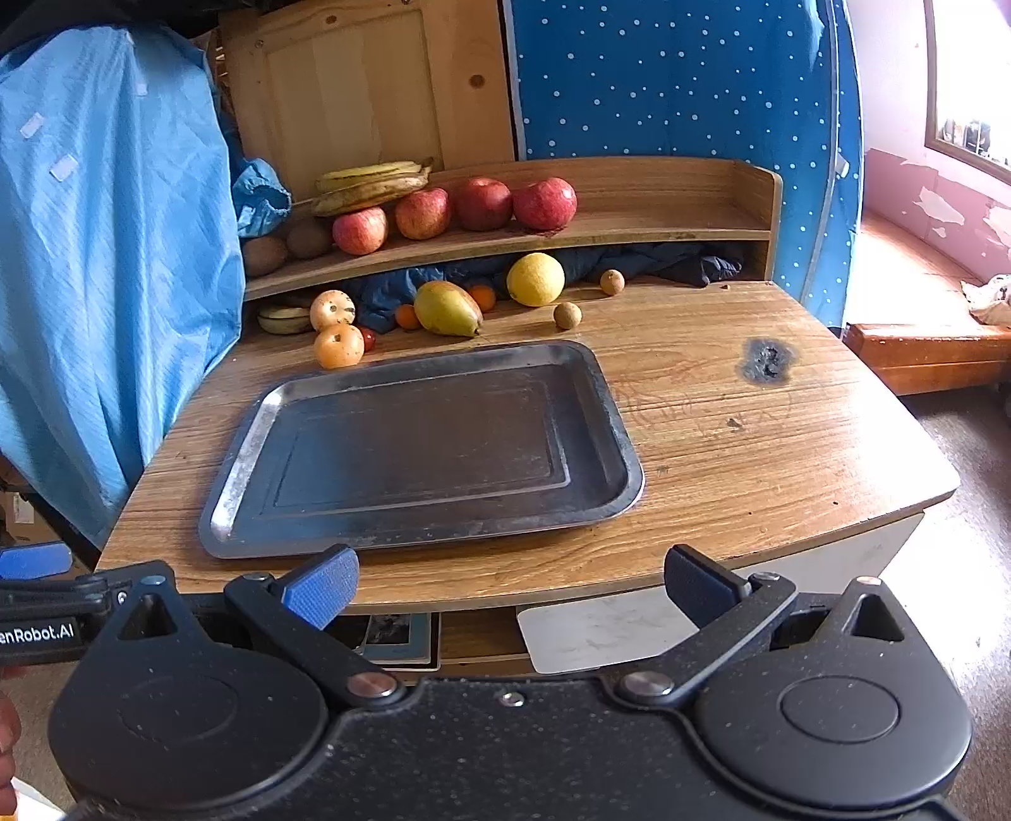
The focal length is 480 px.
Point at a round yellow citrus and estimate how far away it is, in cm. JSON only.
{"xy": [535, 280], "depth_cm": 45.1}
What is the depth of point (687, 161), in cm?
49.5
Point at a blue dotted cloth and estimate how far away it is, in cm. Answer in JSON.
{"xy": [752, 81], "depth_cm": 40.2}
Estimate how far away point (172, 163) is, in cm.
36.0
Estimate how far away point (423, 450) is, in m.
0.333
